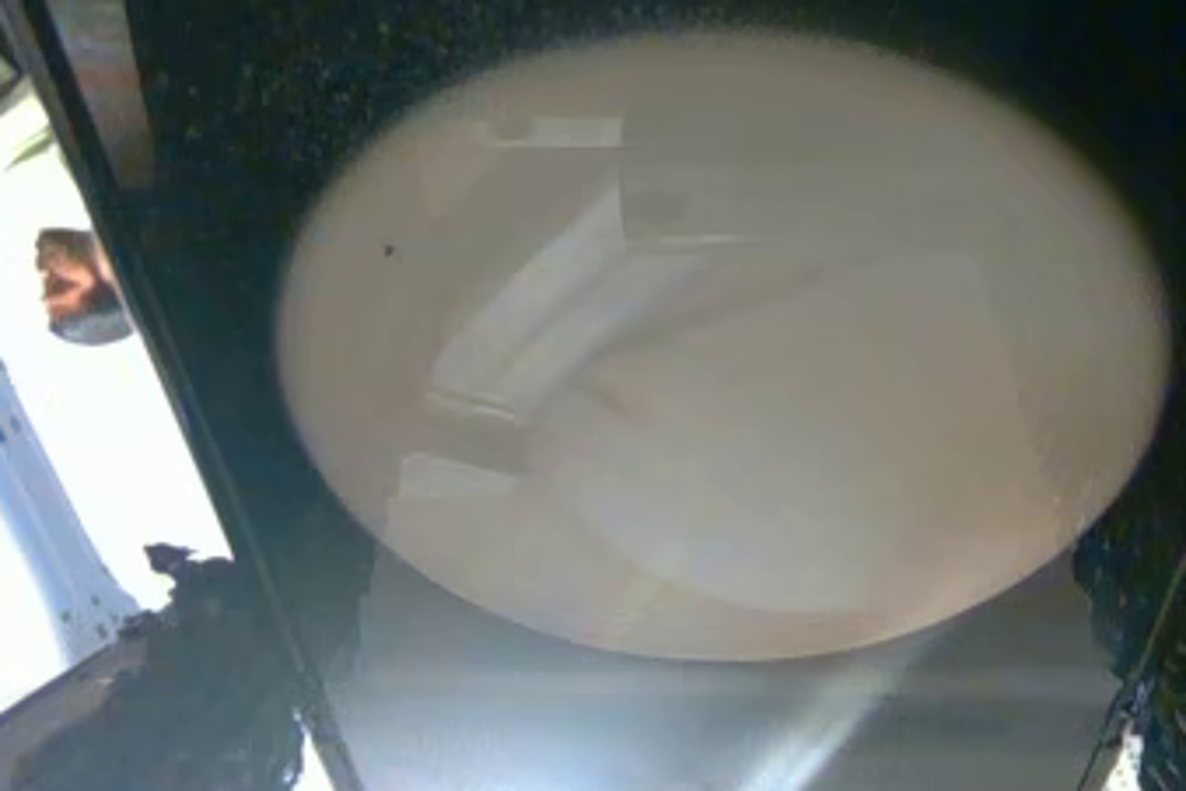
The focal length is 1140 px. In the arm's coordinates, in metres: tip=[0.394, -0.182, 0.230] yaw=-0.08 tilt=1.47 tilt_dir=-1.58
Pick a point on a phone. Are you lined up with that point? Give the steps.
Phone: pixel (725, 8)
Going straight down, the gripper lands at: (728, 633)
Gap right in the picture ≈ 0.030 m
Gap up in the picture ≈ 0.015 m
Picture right, in the arm's axes = (cos(yaw), sin(yaw)) = (cos(-0.08), sin(-0.08)) = (0.997, -0.080)
Picture up, in the arm's axes = (-sin(yaw), cos(yaw)) = (0.080, 0.997)
Move = gap right · picture right + gap up · picture up = 0.030 · (0.997, -0.080) + 0.015 · (0.080, 0.997) = (0.031, 0.013) m
Target = tip + move = (0.394, -0.182) + (0.031, 0.013) = (0.425, -0.169) m
Length of the move = √(0.031² + 0.013²) = 0.034 m
Lined up (within 0.02 m)? 0.034 ≥ 0.02, so no
